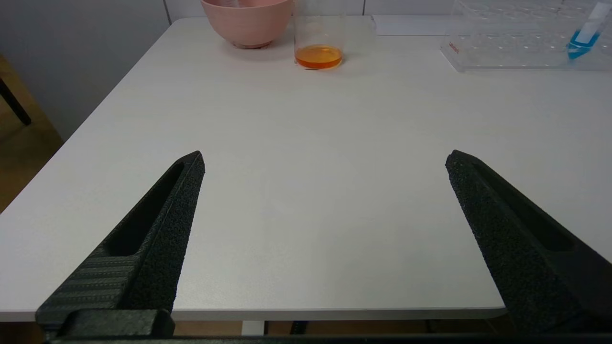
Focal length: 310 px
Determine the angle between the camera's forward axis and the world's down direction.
44°

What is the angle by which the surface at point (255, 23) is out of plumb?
17°

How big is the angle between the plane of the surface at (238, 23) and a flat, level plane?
76°

